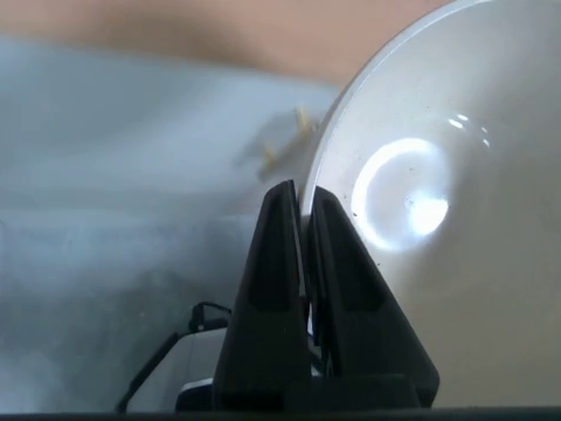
Input: I'm wondering how far the point at <168, 226> is from the point at <475, 298>.
A. 859 mm
B. 1711 mm
C. 432 mm
D. 3405 mm
Output: A.
Input: Of the point at <450, 77> and the point at <168, 226>, which sits deeper in the scene?
A. the point at <450, 77>
B. the point at <168, 226>
Output: B.
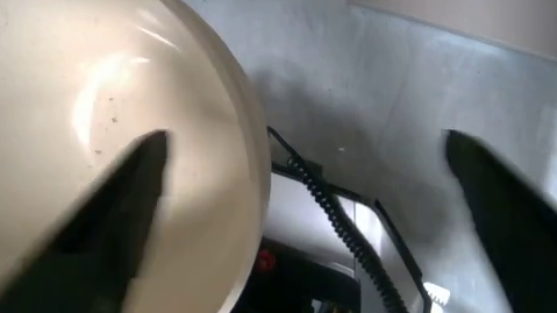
Input: I'm wondering how far the point at <450, 306> is from the point at <350, 241>.
A. 366 mm
B. 635 mm
C. 1913 mm
D. 1102 mm
Output: A.
Input: Of the point at <450, 306> and the point at <299, 228>, which sits deeper in the scene?
A. the point at <299, 228>
B. the point at <450, 306>
Output: B.
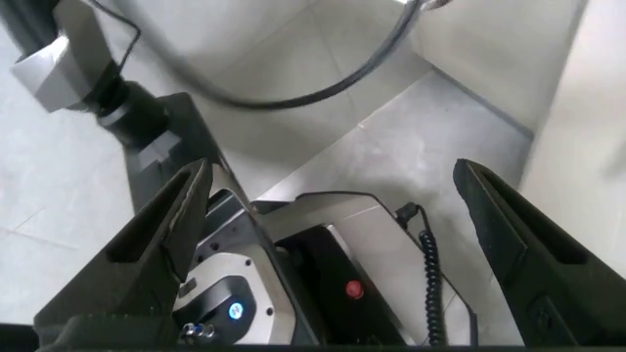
Input: I'm wondering how far the point at <538, 60> is from the point at <211, 318>.
A. 1017 mm
B. 657 mm
Output: B.
Input: Of the point at <452, 32> and the point at <538, 60>, which sits deeper in the scene?
A. the point at <538, 60>
B. the point at <452, 32>
Output: B.
